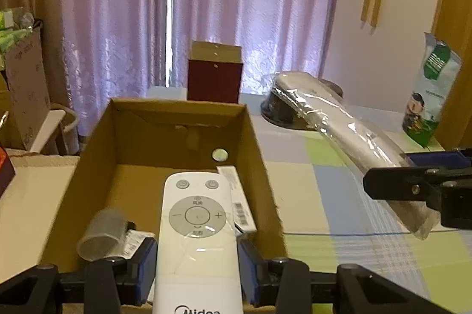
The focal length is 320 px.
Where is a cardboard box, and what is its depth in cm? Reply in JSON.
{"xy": [262, 169], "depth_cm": 36.1}
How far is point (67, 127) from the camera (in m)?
1.545
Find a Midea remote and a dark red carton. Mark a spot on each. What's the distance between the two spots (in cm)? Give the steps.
Midea remote: at (196, 238), depth ≈ 15.7 cm
Dark red carton: at (215, 76), depth ≈ 59.7 cm
Gap in the image plane ≈ 21.5 cm
Depth gap = 59.7 - 15.7 = 44.0 cm
Distance = sqrt(gap in the image plane^2 + depth gap^2) = sqrt(21.5^2 + 44.0^2) = 49.0 cm
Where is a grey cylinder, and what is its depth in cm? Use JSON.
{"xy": [104, 233], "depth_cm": 33.9}
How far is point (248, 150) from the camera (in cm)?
43.8
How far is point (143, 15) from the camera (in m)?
1.465
